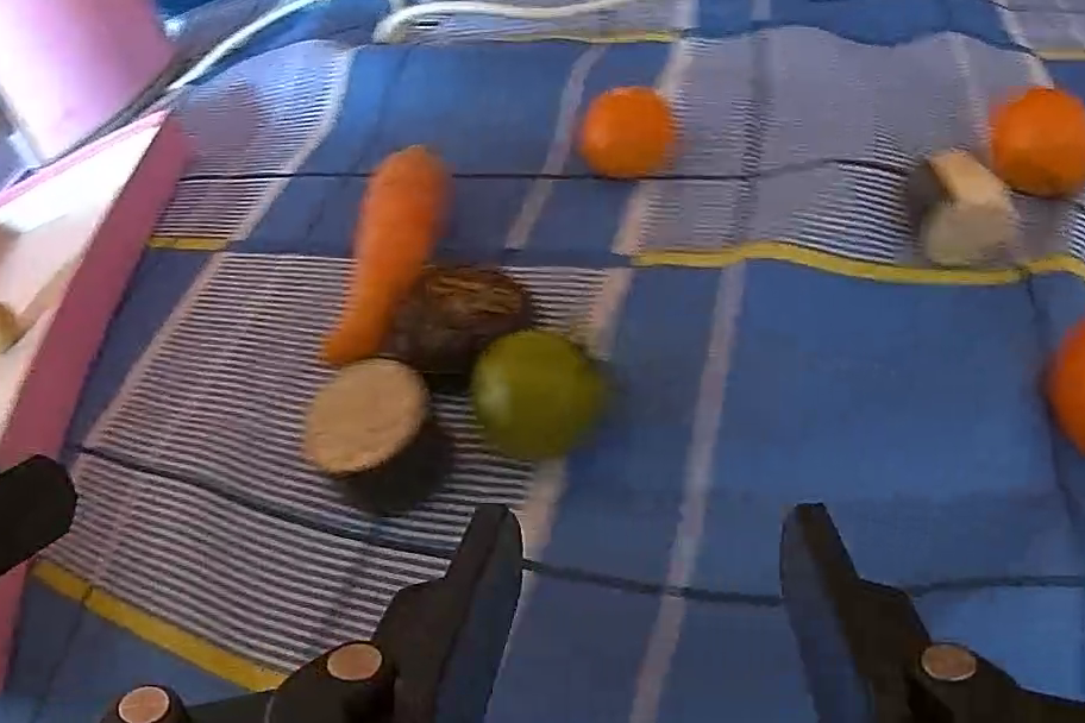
the green fruit physical width (inches): 1.2
lens-to-cloth distance (inches): 5.3
